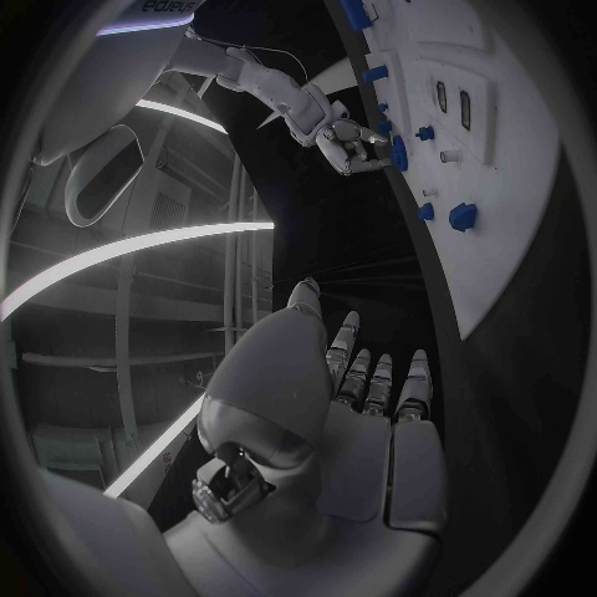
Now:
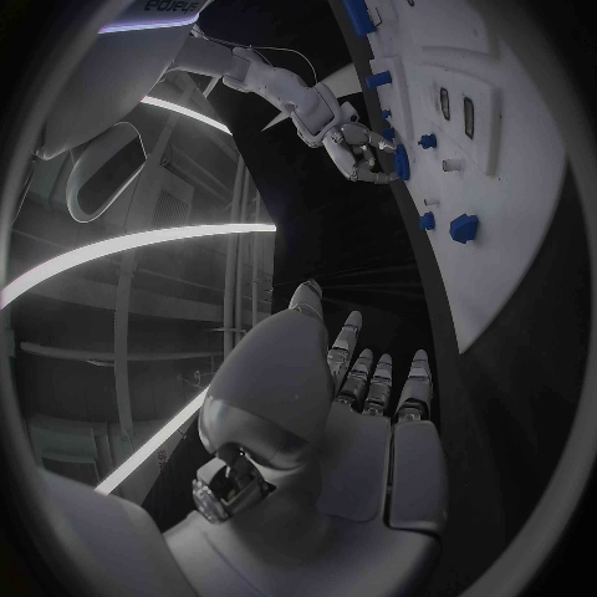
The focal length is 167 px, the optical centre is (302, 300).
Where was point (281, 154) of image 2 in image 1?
[278, 151]
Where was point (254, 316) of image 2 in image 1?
[254, 314]
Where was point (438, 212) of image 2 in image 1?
[437, 202]
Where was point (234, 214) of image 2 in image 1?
[232, 213]
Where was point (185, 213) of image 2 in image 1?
[183, 214]
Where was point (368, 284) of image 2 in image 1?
[368, 277]
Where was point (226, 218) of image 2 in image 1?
[224, 217]
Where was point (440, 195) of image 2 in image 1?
[439, 186]
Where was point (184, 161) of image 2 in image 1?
[180, 162]
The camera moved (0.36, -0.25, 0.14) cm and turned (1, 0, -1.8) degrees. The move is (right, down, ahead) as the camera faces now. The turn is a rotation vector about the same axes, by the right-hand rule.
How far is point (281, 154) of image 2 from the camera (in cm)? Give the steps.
Match in image 1: (278, 151)
Lens distortion: too large to triangulate
Estimated depth: about 128.7 cm
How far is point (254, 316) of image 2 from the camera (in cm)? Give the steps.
Match in image 1: (254, 314)
Lens distortion: small
With the camera's turn undone = (254, 314) rotated by (-1, 0, 1.8) degrees = (253, 315)
Shift in x = 253 - 254 = -1 px, too small to triangulate
Estimated depth: about 235.1 cm
